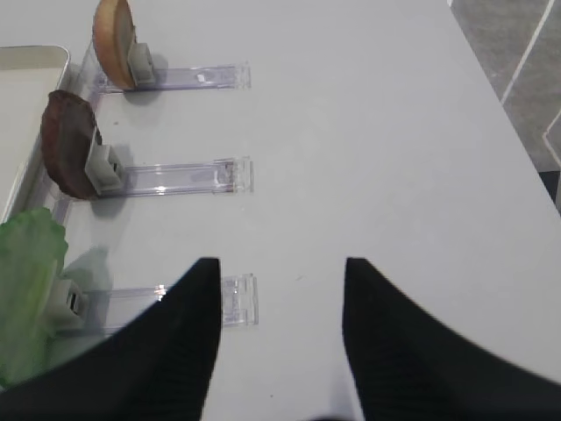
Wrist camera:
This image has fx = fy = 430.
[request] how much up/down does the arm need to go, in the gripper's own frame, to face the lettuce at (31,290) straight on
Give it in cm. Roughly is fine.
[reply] down: 9
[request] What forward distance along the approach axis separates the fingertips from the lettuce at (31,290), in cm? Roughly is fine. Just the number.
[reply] 13
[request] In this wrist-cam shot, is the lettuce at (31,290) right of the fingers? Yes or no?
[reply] no
